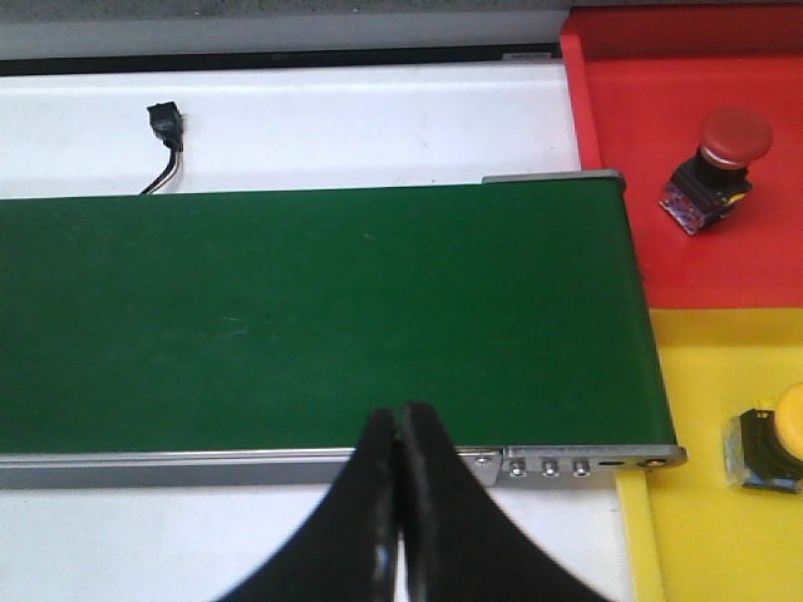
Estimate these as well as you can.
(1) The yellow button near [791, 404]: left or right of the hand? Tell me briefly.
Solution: The yellow button near [791, 404]? right.
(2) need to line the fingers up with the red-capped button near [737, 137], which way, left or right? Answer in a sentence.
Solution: The answer is right.
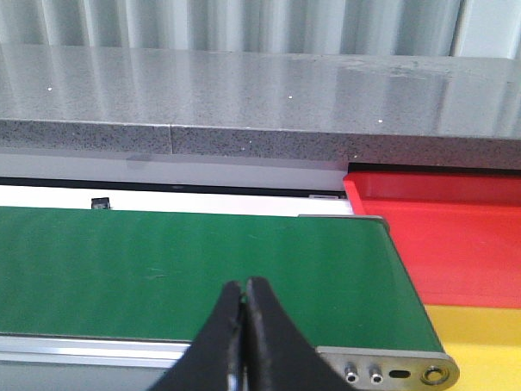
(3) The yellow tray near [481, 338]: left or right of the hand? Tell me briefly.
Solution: The yellow tray near [481, 338]? right.
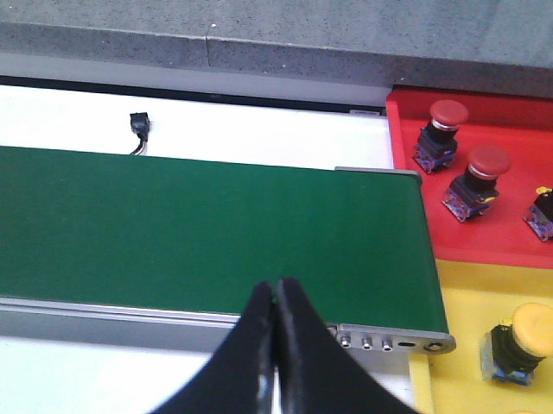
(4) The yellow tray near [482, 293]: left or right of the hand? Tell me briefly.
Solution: The yellow tray near [482, 293]? right.
